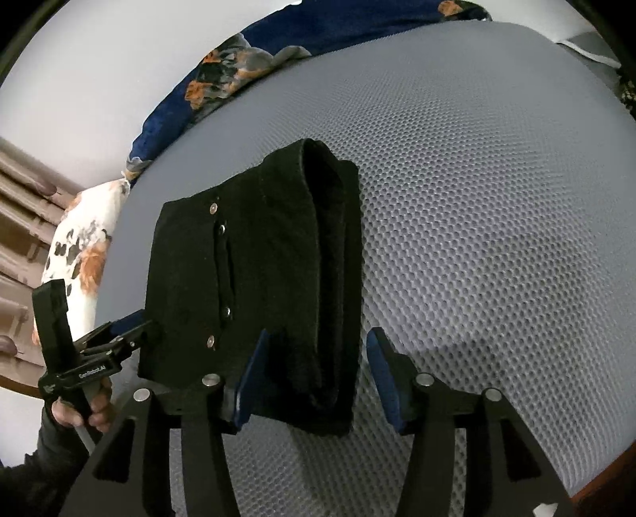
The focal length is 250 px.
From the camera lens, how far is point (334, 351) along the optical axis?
5.52 inches

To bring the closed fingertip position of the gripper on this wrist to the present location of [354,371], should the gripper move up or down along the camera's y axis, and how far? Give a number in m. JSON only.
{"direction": "down", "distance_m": 0.029}

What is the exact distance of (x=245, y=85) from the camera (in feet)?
1.354

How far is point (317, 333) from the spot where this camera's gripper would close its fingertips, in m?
0.006

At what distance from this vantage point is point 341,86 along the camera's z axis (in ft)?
0.874

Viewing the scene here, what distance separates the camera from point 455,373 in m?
0.122

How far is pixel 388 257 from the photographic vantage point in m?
0.167

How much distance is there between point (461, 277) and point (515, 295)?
0.041 metres

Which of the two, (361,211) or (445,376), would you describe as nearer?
(445,376)

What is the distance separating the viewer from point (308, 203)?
14.3 cm

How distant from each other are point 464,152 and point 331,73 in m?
0.262

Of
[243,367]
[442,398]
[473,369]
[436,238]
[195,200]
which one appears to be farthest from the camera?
[195,200]

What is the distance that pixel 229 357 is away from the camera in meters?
0.167

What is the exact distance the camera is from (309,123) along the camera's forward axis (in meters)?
0.265

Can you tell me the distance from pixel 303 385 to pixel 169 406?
0.082m

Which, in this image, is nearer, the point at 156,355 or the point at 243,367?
the point at 243,367

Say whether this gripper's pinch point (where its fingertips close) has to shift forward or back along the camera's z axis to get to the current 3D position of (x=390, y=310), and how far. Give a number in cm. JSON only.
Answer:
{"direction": "forward", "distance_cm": 2.5}

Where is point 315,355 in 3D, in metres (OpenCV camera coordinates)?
(0.000, 0.048, 0.132)

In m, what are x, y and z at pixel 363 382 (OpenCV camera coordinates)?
(0.030, 0.071, 0.143)

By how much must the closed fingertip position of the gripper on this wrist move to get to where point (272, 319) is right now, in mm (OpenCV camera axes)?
(-29, -5, 22)

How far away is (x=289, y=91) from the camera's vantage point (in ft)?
1.056

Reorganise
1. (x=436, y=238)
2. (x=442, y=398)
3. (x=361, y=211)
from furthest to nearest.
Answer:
(x=361, y=211) → (x=436, y=238) → (x=442, y=398)

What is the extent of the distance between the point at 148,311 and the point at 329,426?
24.3 cm

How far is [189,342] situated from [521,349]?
0.259 m

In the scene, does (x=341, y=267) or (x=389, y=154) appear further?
(x=389, y=154)

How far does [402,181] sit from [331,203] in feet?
0.211

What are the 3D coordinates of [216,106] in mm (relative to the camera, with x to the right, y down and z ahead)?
(-230, -377, 443)
